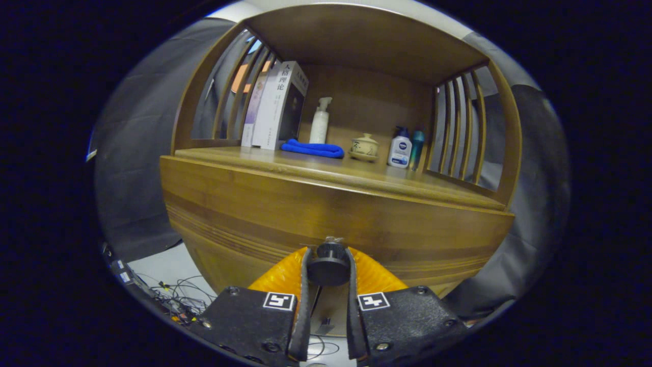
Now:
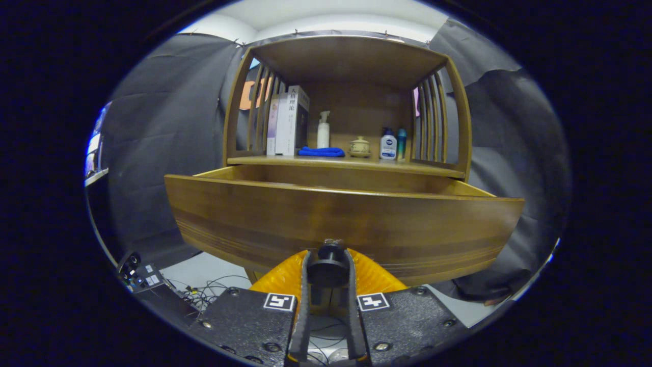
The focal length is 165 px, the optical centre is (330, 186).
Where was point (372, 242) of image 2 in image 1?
moved
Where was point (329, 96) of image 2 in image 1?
[333, 81]
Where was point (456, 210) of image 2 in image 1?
moved
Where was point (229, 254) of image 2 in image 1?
moved
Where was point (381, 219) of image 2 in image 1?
moved
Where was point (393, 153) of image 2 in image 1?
[405, 160]
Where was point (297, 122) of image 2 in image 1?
[286, 106]
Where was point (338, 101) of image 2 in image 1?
[345, 88]
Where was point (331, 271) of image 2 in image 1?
on the gripper
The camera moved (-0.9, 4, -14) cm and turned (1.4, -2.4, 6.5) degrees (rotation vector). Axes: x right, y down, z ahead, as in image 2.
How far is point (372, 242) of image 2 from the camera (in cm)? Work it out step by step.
Same point in image 1: it moved, so can't triangulate
Estimated depth: about 13.7 cm
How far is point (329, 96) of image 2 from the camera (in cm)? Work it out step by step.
Same point in image 1: (333, 81)
Lens distortion: too large to triangulate
Estimated depth: about 58.0 cm
